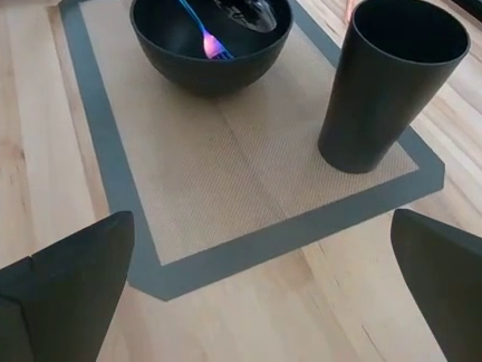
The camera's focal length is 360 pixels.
I need the actual distance from the grey-edged mat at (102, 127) to the dark bowl at (170, 66), not the on-screen one. Measure in cm. Write numbers in words.
nine centimetres
Do you think the grey-edged mat or the dark upright cup is closer to the camera?
the dark upright cup
Hey, how wide's the dark upright cup, in cm? Write numbers in words.
seven centimetres
